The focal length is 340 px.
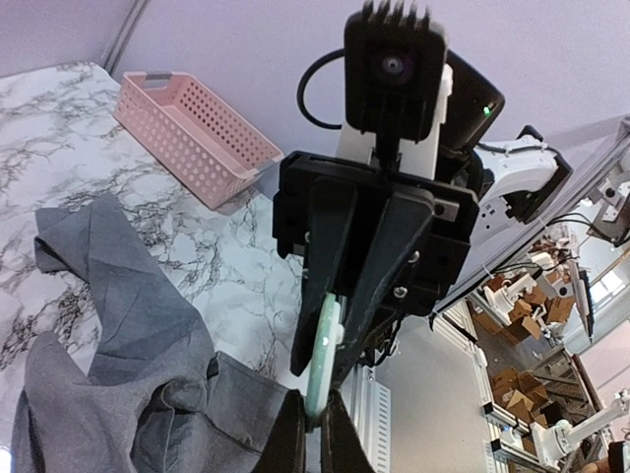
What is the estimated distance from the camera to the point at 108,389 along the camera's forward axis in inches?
6.16

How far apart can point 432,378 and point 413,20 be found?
0.712 meters

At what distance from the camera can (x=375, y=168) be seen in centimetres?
15.6

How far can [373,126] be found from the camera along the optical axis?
126 mm

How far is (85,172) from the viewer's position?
1.287 ft

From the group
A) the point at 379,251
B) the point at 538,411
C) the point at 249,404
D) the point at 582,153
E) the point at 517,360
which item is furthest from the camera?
the point at 517,360

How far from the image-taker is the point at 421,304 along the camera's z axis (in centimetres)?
16.7

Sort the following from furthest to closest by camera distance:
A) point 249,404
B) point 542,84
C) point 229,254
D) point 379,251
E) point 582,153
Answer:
point 582,153, point 542,84, point 229,254, point 249,404, point 379,251

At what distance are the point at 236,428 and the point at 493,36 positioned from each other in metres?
0.750

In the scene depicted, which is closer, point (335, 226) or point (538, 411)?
point (335, 226)

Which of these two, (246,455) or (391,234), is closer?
(391,234)

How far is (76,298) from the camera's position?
0.284 metres

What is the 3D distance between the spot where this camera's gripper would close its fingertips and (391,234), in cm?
6.7

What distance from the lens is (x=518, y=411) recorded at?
2.075 meters

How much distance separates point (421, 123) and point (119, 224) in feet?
1.189

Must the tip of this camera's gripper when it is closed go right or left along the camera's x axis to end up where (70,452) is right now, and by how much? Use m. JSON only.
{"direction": "left", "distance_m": 0.150}

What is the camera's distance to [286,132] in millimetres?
678

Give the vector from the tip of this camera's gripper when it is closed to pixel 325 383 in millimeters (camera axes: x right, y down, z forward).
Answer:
(3, -13, -12)

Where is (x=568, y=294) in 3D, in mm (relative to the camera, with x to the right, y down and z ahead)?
(692, 170, 717)

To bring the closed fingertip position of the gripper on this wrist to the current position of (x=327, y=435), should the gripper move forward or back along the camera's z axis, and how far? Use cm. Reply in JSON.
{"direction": "back", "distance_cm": 2.2}

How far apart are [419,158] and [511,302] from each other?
54.03 inches

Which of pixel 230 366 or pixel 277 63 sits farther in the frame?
pixel 277 63

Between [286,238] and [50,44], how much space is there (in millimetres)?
637

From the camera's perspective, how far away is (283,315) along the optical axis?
0.479 meters

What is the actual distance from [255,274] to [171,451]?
1.002 ft

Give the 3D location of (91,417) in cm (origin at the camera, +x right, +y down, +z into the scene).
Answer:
(-12.9, 10.9, 14.6)

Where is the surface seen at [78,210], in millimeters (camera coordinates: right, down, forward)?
(-274, -24, 327)
